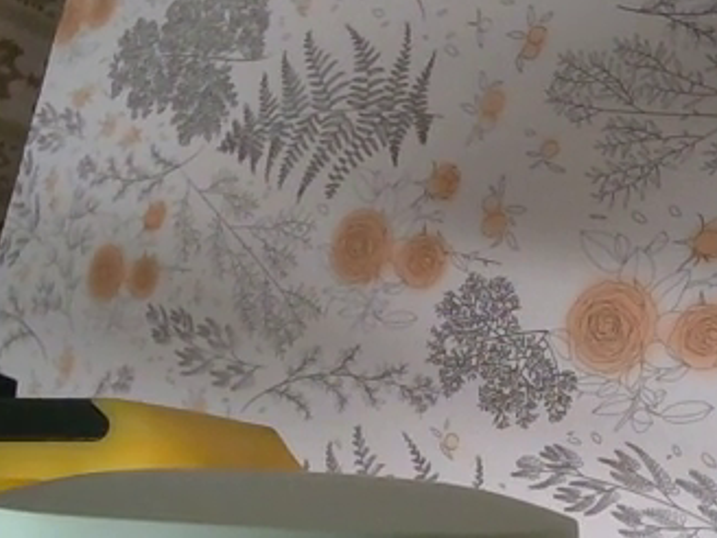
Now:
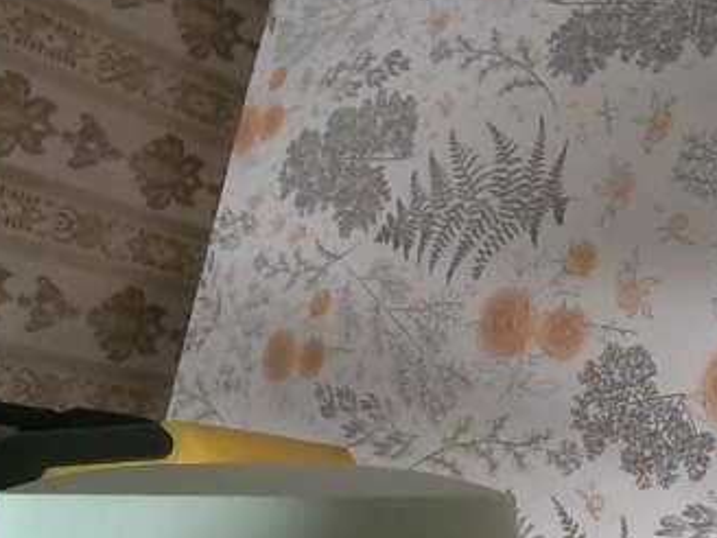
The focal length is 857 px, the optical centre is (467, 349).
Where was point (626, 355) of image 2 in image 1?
[488, 287]
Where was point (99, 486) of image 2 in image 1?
on the gripper
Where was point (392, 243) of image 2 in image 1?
[237, 154]
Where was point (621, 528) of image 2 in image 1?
[476, 468]
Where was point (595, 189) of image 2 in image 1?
[463, 106]
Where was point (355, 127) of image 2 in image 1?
[198, 21]
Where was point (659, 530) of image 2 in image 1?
[515, 471]
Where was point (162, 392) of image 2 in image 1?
out of view
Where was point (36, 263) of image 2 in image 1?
out of view
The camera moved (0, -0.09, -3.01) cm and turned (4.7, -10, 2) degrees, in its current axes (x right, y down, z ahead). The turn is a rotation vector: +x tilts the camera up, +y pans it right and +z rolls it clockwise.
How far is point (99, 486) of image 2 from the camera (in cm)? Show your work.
Match in image 1: it moves with the camera, so can't triangulate
Estimated depth ~ 8.5 cm
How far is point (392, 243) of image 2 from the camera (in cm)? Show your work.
Match in image 1: (237, 154)
Lens distortion: small
Without the rotation = (237, 154) rotated by (-4.7, 10, -2) degrees = (389, 237)
Parallax in y = 237 - 243 = -6 px, too small to triangulate
Estimated depth ~ 56.0 cm
